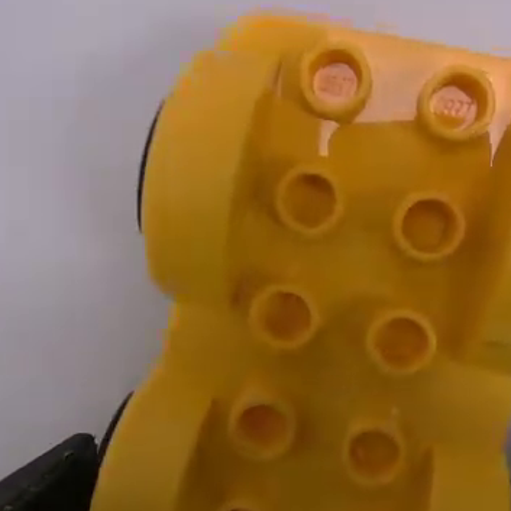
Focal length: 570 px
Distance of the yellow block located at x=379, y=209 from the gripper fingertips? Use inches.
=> About 1.9 inches
